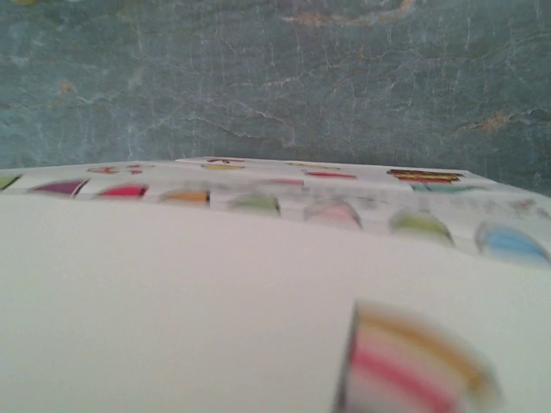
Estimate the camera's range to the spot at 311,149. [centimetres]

28.2

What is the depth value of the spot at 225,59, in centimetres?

28.9

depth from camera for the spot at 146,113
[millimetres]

308

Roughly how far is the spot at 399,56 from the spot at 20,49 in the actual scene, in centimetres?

35.7

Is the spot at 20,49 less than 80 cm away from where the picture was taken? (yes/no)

yes

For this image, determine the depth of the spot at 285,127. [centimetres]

28.5

